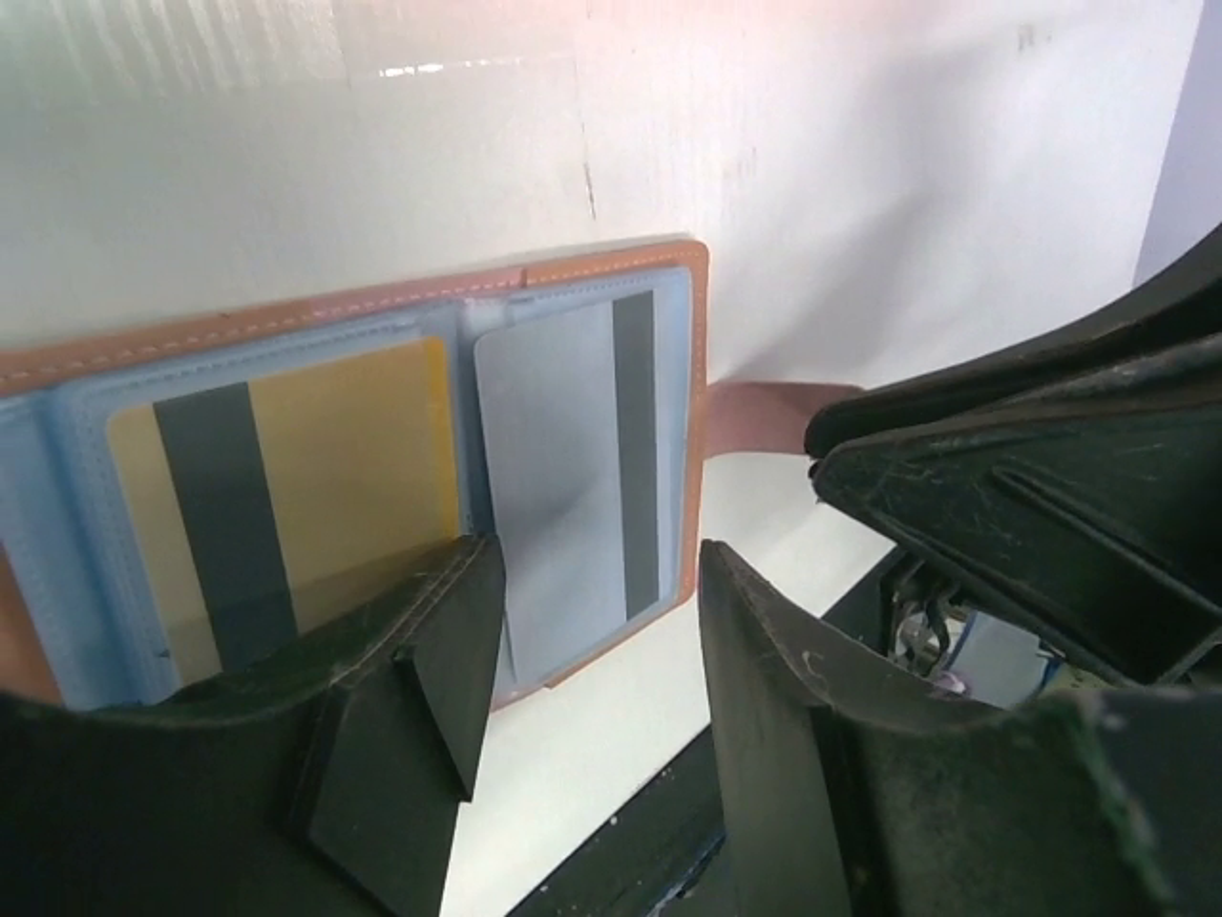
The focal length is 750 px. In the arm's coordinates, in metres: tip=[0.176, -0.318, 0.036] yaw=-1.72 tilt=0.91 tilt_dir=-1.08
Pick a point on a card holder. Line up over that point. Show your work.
Card holder: pixel (205, 505)
Going straight down, the gripper lands at: (532, 515)
Error right in the image ≈ -0.062 m
Error up in the image ≈ 0.023 m
Image right, in the arm's axes = (cos(yaw), sin(yaw)) = (cos(-1.72), sin(-1.72)) = (-0.149, -0.989)
Image up, in the arm's axes = (-sin(yaw), cos(yaw)) = (0.989, -0.149)
Move = error right × image right + error up × image up = -0.062 × (-0.149, -0.989) + 0.023 × (0.989, -0.149) = (0.032, 0.058) m
New position = tip + move = (0.176, -0.318) + (0.032, 0.058) = (0.208, -0.260) m
Length of the move = √(0.032² + 0.058²) = 0.066 m
Already lined up (within 0.02 m)? 0.066 ≥ 0.02, so no
